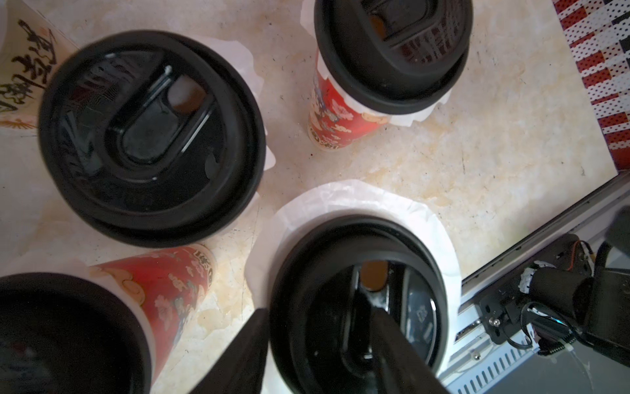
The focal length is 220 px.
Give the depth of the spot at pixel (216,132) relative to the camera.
9.1 centimetres
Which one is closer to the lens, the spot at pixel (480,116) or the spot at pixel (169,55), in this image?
the spot at pixel (169,55)
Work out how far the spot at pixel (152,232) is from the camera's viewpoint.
9.1 centimetres
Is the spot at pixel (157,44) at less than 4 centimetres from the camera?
no
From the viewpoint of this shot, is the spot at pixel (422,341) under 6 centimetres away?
no
